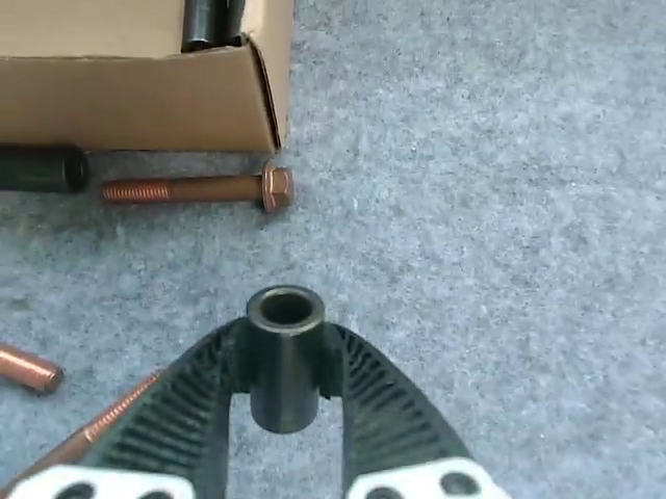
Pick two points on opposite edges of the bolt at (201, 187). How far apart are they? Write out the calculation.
Physical span ≈ 7.3 cm
Edge pixels: (103, 187), (292, 187)
Span in the image = 292 - 103 = 189 px
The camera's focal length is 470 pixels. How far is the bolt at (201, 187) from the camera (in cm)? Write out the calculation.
Depth = focal length × physical span / span in the image = 470 × 7.3 / 189 = 18.2 cm
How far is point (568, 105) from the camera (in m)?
0.199
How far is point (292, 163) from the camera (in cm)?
19.7
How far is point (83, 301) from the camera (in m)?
0.186
